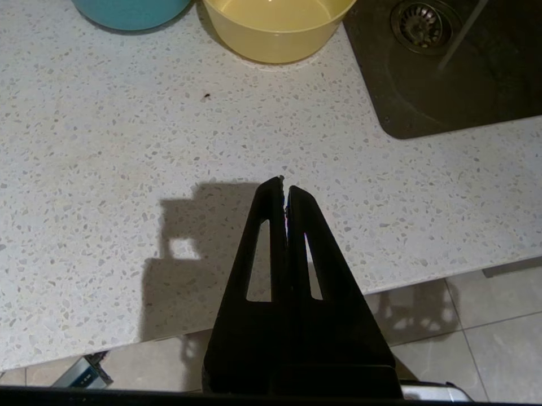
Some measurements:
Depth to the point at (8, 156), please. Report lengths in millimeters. 252
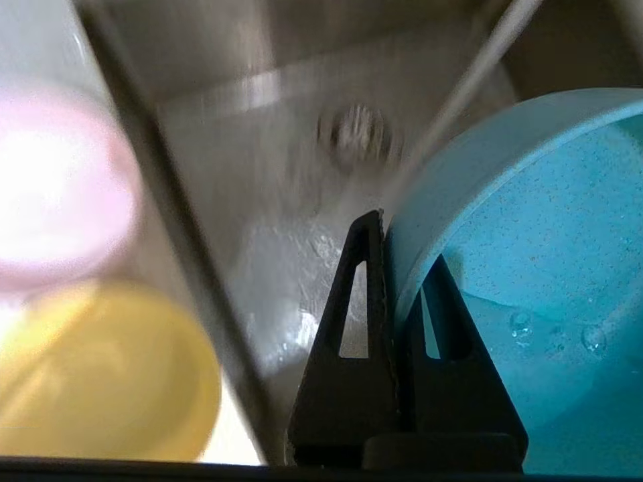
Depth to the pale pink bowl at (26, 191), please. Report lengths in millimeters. 313
